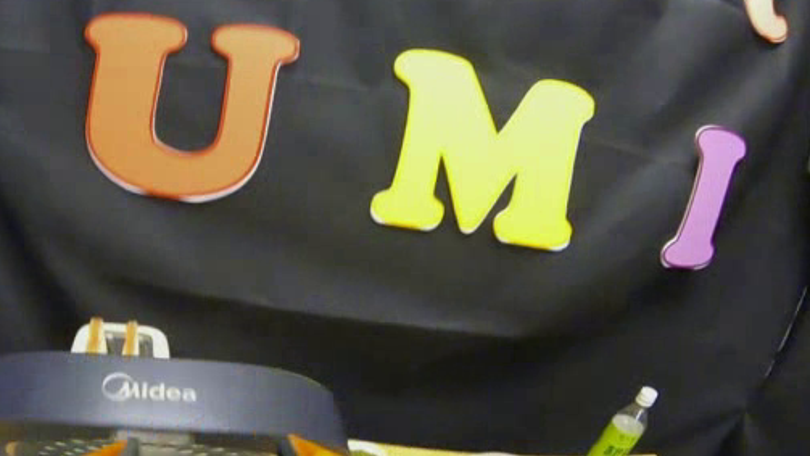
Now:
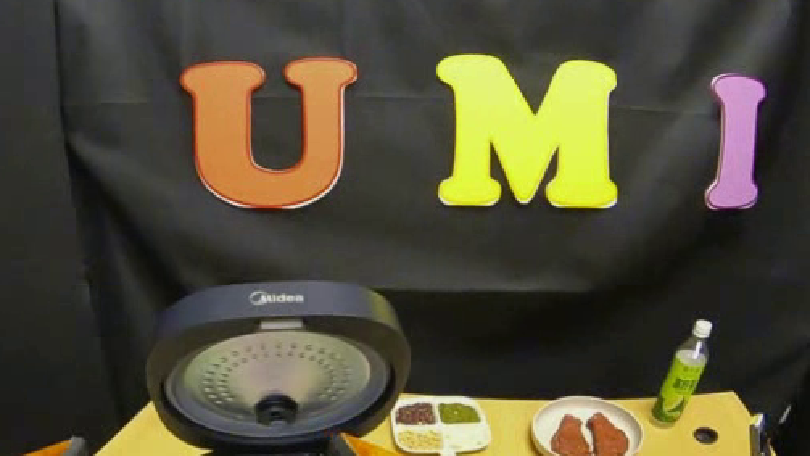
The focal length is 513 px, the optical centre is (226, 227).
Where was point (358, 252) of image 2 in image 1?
[263, 262]
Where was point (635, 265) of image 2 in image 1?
[573, 315]
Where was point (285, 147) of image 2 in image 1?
[197, 126]
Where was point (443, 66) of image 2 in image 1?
[402, 60]
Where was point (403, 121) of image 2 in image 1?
[343, 117]
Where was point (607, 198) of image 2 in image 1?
[560, 240]
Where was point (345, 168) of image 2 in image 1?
[264, 161]
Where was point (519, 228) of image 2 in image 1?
[455, 258]
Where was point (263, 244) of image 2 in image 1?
[151, 237]
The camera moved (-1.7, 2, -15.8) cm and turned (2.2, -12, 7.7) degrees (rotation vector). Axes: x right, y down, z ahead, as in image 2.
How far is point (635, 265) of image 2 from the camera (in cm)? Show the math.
Match in image 1: (573, 315)
Lens distortion: too large to triangulate
Depth by eye: about 70.5 cm
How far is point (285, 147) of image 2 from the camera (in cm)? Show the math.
Match in image 1: (197, 126)
Lens distortion: too large to triangulate
Depth by eye: about 90.5 cm
